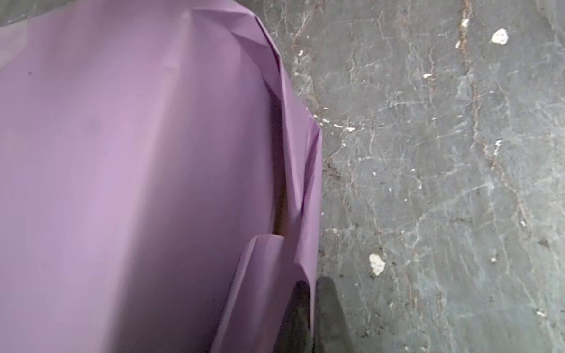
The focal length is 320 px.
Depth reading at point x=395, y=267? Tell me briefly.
Close to 13.6 cm.
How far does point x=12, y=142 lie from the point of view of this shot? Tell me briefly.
Estimated at 11.0 cm.
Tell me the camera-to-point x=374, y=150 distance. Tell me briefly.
14.7 cm from the camera.
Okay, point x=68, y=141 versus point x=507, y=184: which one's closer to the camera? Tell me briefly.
Point x=68, y=141, I think.
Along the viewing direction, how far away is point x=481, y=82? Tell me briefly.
Roughly 13.3 cm from the viewpoint.
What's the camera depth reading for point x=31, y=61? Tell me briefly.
About 11.7 cm.
